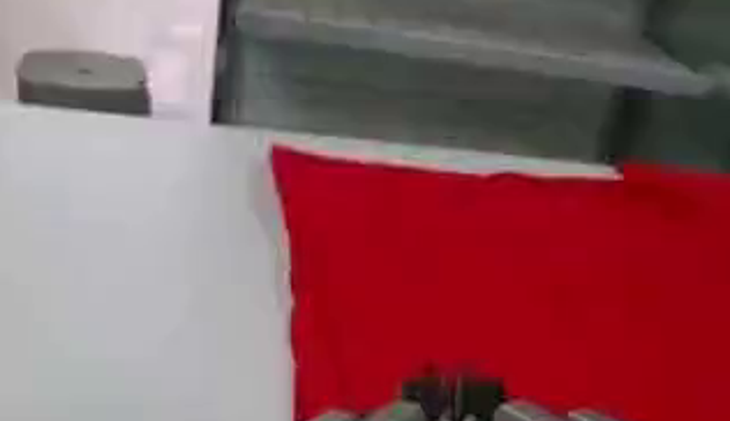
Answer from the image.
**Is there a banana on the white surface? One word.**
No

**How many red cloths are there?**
Just one

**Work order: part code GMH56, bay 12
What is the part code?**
GMH56

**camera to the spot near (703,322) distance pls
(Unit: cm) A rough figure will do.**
45 cm

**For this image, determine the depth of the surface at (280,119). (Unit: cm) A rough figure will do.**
171 cm

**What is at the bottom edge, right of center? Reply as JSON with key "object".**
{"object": "gripper"}

